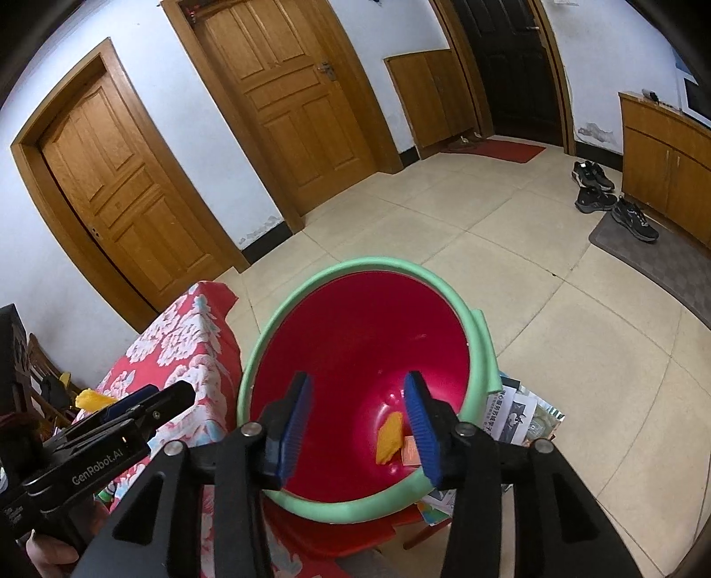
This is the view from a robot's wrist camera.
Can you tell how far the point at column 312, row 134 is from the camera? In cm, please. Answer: approx. 164.0 cm
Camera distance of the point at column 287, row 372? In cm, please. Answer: approx. 32.0 cm
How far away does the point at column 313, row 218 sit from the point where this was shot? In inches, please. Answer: approx. 71.5 in
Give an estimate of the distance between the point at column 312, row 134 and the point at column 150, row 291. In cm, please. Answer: approx. 167.6 cm
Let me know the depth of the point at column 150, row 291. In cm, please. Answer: approx. 165.1 cm
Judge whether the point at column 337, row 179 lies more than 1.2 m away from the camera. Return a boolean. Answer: true
